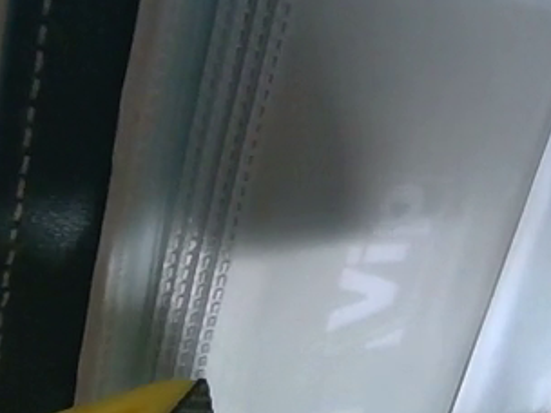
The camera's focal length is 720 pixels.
**Question:** Would the spot at pixel [240, 328] be more than 2 inches from the camera in this shot?
**Answer:** yes

**Question:** From where this photo was taken, how far away is the spot at pixel [80, 308]? [inches]
**Answer:** Close to 3.9 inches.

**Question:** What depth would a depth sensor at the camera report for the spot at pixel [135, 240]? [inches]
**Answer:** About 3.8 inches from the camera.

